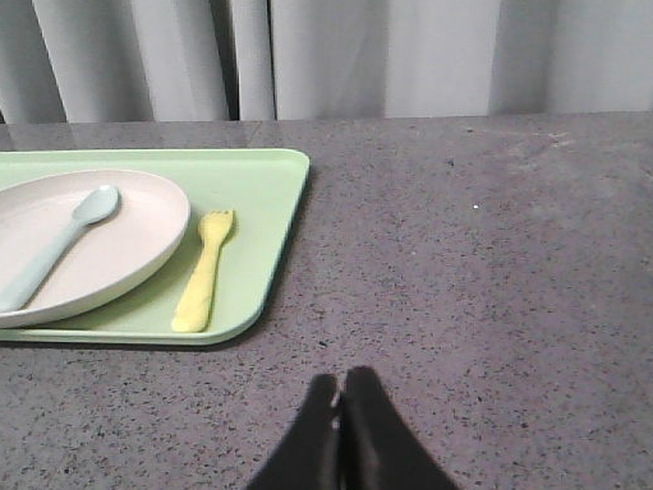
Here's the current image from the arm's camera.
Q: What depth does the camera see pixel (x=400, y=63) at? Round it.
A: around 66 centimetres
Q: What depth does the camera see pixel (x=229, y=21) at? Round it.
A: around 66 centimetres
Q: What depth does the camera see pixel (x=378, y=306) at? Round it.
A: around 41 centimetres
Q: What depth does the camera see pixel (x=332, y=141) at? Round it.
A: around 63 centimetres
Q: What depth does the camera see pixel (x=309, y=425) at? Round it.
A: around 9 centimetres
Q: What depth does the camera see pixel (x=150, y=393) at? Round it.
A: around 36 centimetres
